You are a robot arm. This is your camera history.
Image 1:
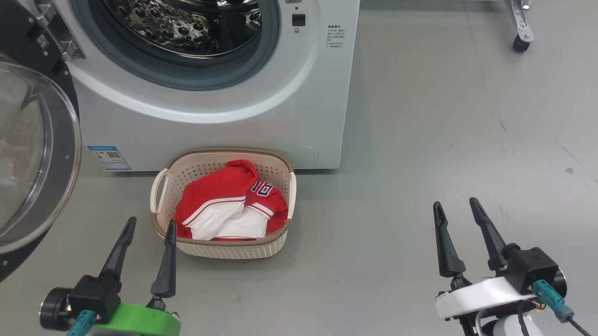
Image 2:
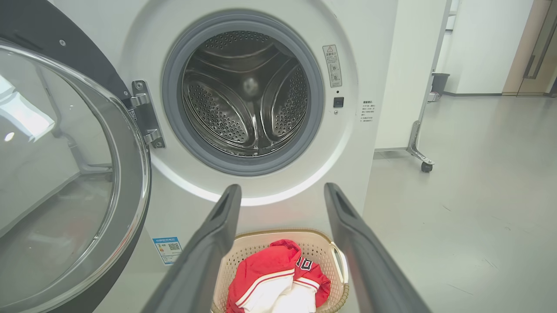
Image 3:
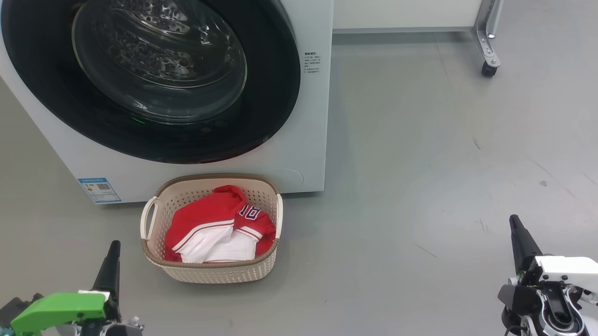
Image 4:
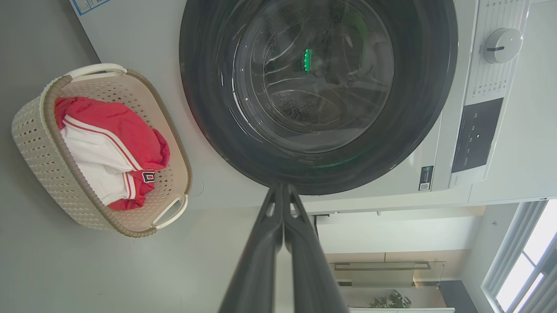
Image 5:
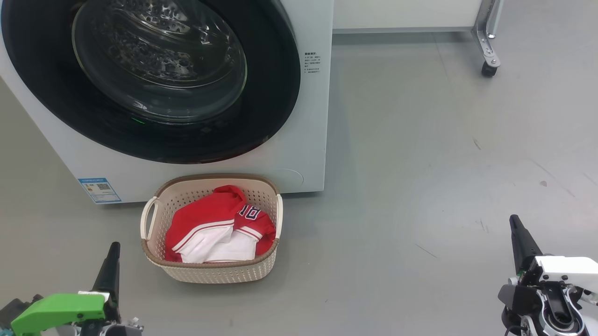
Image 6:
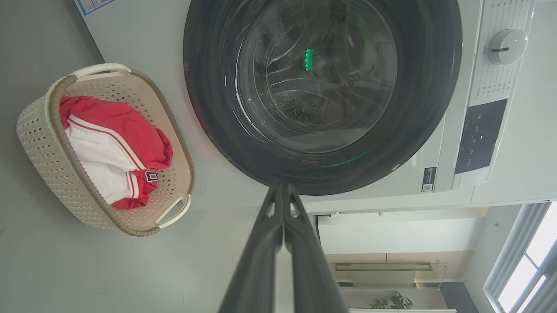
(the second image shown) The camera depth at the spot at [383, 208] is thirty-eight inches.
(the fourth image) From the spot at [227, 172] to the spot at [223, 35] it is twelve inches.
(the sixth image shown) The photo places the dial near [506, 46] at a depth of fourteen inches.
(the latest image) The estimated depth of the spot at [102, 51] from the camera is seventeen inches.
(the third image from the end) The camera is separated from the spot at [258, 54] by seventeen inches.
